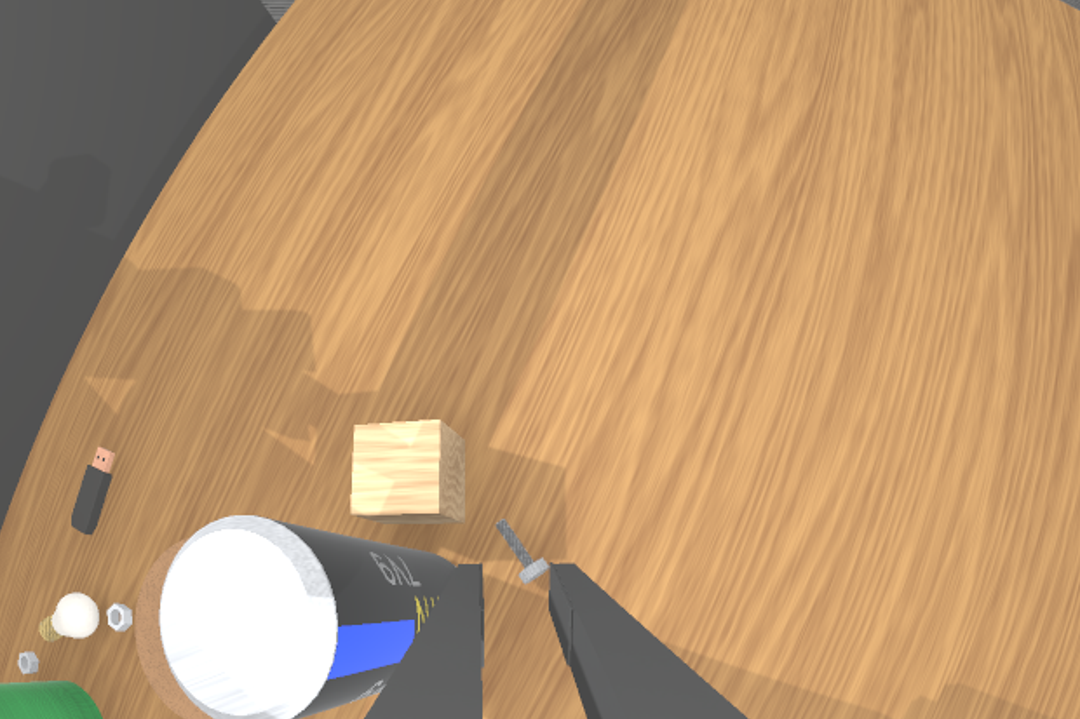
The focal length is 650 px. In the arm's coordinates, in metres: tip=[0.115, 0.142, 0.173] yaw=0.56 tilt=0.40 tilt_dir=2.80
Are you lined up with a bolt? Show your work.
Bolt: pixel (521, 554)
Where the gripper would land: (566, 587)
Offset right in the picture ≈ -0.017 m
Offset up in the picture ≈ 0.014 m
Picture right, in the arm's axes = (cos(yaw), sin(yaw)) = (cos(0.56), sin(0.56)) = (0.847, 0.531)
Picture up, in the arm's axes = (-sin(yaw), cos(yaw)) = (-0.531, 0.847)
Move = offset right * picture right + offset up * picture up = -0.017 * (0.847, 0.531) + 0.014 * (-0.531, 0.847) = (-0.022, 0.003) m
New position = tip + move = (0.115, 0.142) + (-0.022, 0.003) = (0.093, 0.145) m
Distance to move = sqrt((-0.022)^2 + 0.003^2) = 0.022 m
Lined up (within 0.02 m)? 0.022 >= 0.02, so no
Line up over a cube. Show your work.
Cube: pixel (408, 472)
Where the gripper would land: (566, 587)
Offset right in the picture ≈ -0.055 m
Offset up in the picture ≈ 0.044 m
Picture right, in the arm's axes = (cos(yaw), sin(yaw)) = (cos(0.56), sin(0.56)) = (0.847, 0.531)
Picture up, in the arm's axes = (-sin(yaw), cos(yaw)) = (-0.531, 0.847)
Move = offset right * picture right + offset up * picture up = -0.055 * (0.847, 0.531) + 0.044 * (-0.531, 0.847) = (-0.070, 0.008) m
New position = tip + move = (0.115, 0.142) + (-0.070, 0.008) = (0.045, 0.150) m
Distance to move = sqrt((-0.070)^2 + 0.008^2) = 0.070 m
Lined up to begin with (within 0.02 m)? 0.070 >= 0.02, so no
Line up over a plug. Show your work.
Plug: pixel (93, 491)
Where the gripper would land: (566, 587)
Offset right in the picture ≈ -0.256 m
Offset up in the picture ≈ 0.043 m
Picture right, in the arm's axes = (cos(yaw), sin(yaw)) = (cos(0.56), sin(0.56)) = (0.847, 0.531)
Picture up, in the arm's axes = (-sin(yaw), cos(yaw)) = (-0.531, 0.847)
Move = offset right * picture right + offset up * picture up = -0.256 * (0.847, 0.531) + 0.043 * (-0.531, 0.847) = (-0.240, -0.100) m
New position = tip + move = (0.115, 0.142) + (-0.240, -0.100) = (-0.125, 0.042) m
Distance to move = sqrt((-0.240)^2 + (-0.100)^2) = 0.260 m
Lined up to begin with (within 0.02 m)? 0.260 >= 0.02, so no
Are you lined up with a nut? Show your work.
Nut: pixel (122, 620)
Where the gripper would land: (566, 587)
Offset right in the picture ≈ -0.227 m
Offset up in the picture ≈ -0.027 m
Picture right, in the arm's axes = (cos(yaw), sin(yaw)) = (cos(0.56), sin(0.56)) = (0.847, 0.531)
Picture up, in the arm's axes = (-sin(yaw), cos(yaw)) = (-0.531, 0.847)
Move = offset right * picture right + offset up * picture up = -0.227 * (0.847, 0.531) + (-0.027) * (-0.531, 0.847) = (-0.178, -0.143) m
New position = tip + move = (0.115, 0.142) + (-0.178, -0.143) = (-0.063, -0.001) m
Distance to move = sqrt((-0.178)^2 + (-0.143)^2) = 0.228 m
Lined up (within 0.02 m)? 0.228 >= 0.02, so no
